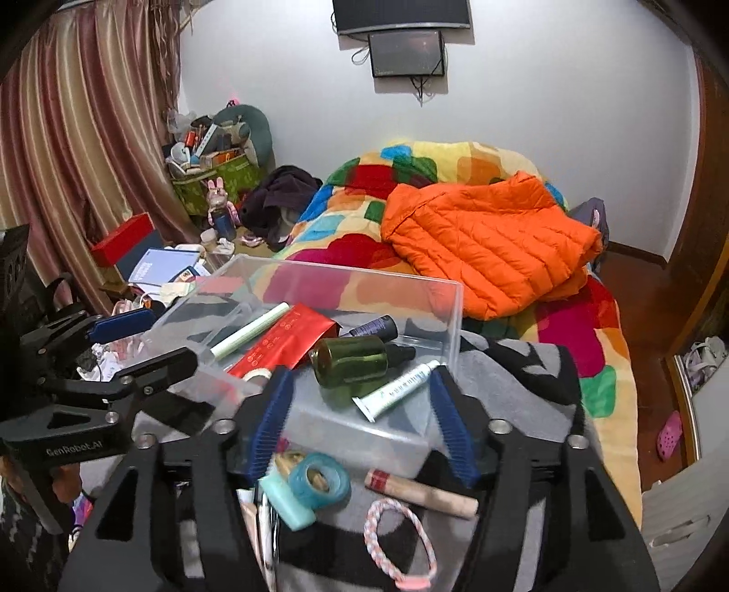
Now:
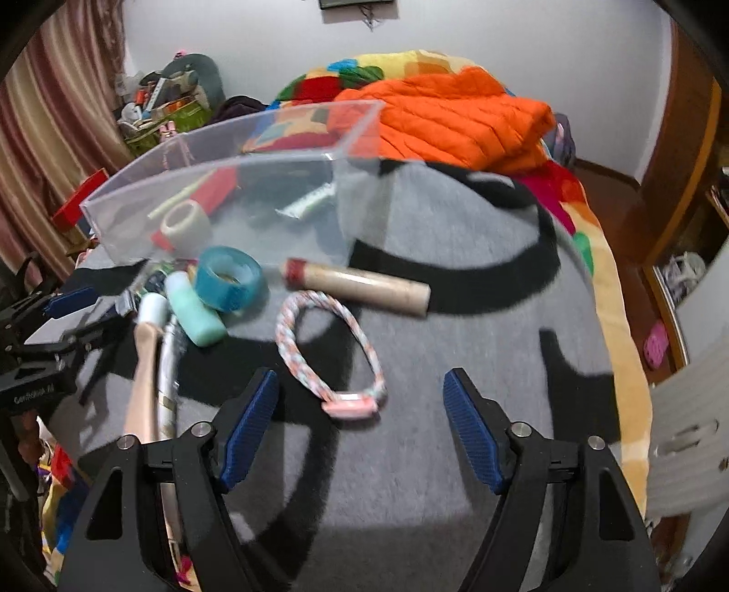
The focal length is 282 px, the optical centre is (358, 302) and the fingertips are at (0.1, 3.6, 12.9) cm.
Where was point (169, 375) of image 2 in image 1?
[269, 548]
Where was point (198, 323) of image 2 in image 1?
[296, 516]
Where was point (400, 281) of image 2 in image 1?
[457, 496]
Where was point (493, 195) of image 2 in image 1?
[542, 387]
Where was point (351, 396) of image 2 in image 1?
[414, 578]
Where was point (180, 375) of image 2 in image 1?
[277, 546]
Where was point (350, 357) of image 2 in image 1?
[414, 548]
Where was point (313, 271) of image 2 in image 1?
[393, 485]
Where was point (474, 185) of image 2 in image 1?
[528, 377]
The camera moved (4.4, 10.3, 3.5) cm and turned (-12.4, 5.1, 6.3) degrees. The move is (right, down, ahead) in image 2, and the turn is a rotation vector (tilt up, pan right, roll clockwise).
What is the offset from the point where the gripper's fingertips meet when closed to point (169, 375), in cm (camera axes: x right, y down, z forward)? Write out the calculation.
In image 1: (269, 548)
Lens distortion: too large to triangulate
Estimated depth: about 12.0 cm
Right of the camera: about -9.9 cm
Down from the camera: about 3.9 cm
From the fingertips = (right, down, depth) - fingertips = (-9.9, 3.9, 12.0) - (0.1, 3.6, 12.9) = (-10.0, 0.3, -0.9) cm
Between the fingers? no
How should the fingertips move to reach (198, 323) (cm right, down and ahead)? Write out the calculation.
In image 1: (296, 516)
Lens distortion: too large to triangulate
Estimated depth: about 13.6 cm
Right of the camera: about -8.7 cm
Down from the camera: about 1.1 cm
From the fingertips = (right, down, depth) - fingertips = (-8.7, 1.1, 13.6) - (0.1, 3.6, 12.9) = (-8.8, -2.5, 0.7) cm
Between the fingers? no
